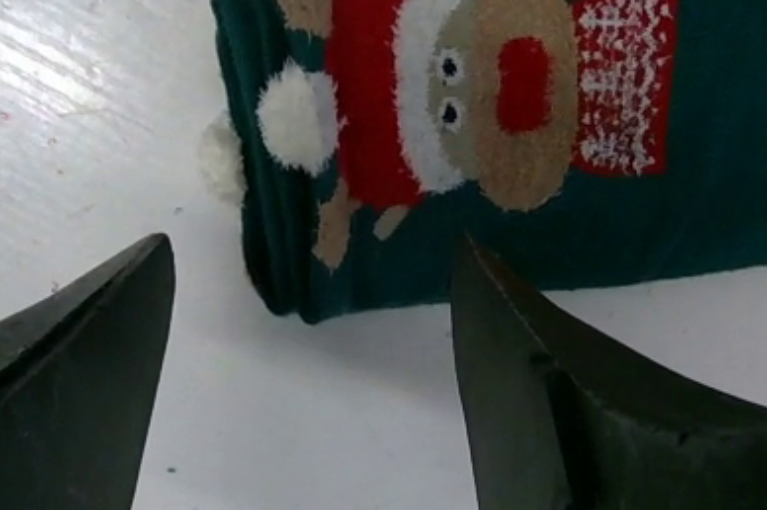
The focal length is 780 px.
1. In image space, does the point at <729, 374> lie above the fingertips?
No.
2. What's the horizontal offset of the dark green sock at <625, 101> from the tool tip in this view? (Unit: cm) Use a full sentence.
The arm's lateral step to align the jaws with the dark green sock at <625, 101> is 6.9 cm to the right.
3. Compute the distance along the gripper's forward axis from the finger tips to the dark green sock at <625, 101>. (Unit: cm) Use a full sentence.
The along-axis distance from the fingertips to the dark green sock at <625, 101> works out to 3.9 cm.
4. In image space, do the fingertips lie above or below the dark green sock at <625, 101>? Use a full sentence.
The fingertips appear below the dark green sock at <625, 101> in the 2D image.
